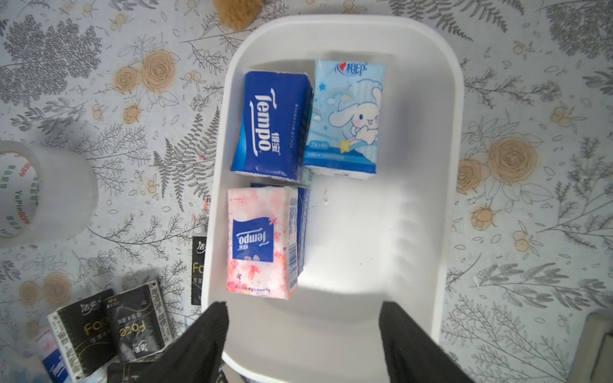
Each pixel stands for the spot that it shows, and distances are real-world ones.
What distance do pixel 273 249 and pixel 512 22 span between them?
28.0 cm

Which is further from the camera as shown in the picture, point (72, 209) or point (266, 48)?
point (72, 209)

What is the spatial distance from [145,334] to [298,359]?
15.7 centimetres

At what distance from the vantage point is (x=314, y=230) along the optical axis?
208mm

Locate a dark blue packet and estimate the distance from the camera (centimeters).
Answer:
[272, 125], 15.4 centimeters

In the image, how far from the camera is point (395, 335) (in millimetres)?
81

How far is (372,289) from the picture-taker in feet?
0.659

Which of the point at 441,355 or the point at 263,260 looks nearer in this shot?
the point at 441,355

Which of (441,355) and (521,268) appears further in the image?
(521,268)

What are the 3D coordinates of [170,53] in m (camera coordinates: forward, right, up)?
(0.238, -0.147, 0.142)

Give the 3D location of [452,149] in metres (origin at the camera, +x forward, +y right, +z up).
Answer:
(0.136, 0.095, 0.025)

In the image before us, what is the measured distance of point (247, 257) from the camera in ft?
0.505

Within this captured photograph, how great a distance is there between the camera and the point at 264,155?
6.10 inches

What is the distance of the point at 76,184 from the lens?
0.226 metres

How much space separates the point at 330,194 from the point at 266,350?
0.131m

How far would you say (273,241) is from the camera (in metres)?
0.150

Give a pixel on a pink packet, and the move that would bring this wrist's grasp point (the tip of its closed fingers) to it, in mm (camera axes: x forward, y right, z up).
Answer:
(260, 242), offset (57, -31, 17)

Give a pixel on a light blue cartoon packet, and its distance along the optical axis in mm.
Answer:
(347, 116), 147 mm

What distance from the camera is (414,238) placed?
0.189m

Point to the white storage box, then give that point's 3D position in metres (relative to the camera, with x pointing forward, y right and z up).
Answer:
(454, 133), at (0.136, 0.096, 0.034)
